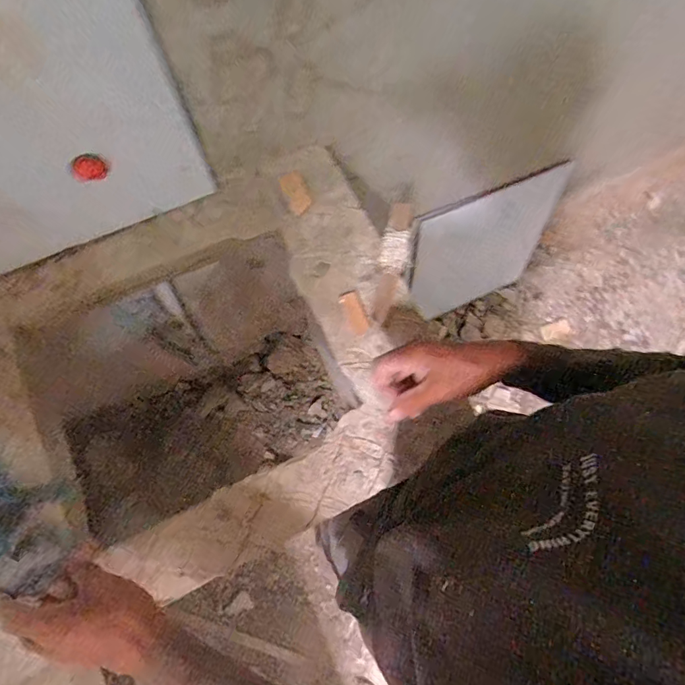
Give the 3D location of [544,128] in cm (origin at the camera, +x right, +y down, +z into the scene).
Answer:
(49.6, -52.6, 104.3)

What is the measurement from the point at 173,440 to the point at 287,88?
119.6cm

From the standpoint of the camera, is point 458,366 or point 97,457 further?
point 97,457

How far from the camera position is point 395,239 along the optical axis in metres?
0.620

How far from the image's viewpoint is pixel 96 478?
128.6cm

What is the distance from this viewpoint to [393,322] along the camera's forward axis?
0.597 meters

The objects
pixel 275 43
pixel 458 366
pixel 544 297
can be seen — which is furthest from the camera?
pixel 544 297

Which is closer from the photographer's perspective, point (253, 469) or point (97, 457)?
point (97, 457)

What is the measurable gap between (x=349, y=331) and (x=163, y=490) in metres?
1.112

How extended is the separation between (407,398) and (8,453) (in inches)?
20.25

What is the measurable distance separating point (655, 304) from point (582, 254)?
0.374m

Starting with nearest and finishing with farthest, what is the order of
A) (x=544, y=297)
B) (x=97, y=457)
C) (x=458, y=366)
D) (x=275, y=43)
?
1. (x=458, y=366)
2. (x=275, y=43)
3. (x=97, y=457)
4. (x=544, y=297)

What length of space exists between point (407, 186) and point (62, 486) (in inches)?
30.41

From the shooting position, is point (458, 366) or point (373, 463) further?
point (373, 463)

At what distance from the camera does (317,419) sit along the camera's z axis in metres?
1.554

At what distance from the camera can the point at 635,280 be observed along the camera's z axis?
5.933 feet

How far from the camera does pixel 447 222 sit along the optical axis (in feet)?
5.062

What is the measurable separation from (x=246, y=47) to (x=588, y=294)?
170.7 cm

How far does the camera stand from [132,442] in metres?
1.364

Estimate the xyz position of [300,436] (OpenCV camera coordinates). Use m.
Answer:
(-0.154, 0.341, 1.527)

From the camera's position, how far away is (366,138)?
0.725 metres

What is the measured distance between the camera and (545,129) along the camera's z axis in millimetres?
1047

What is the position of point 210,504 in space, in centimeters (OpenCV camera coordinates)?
(-17.0, 20.8, 54.0)
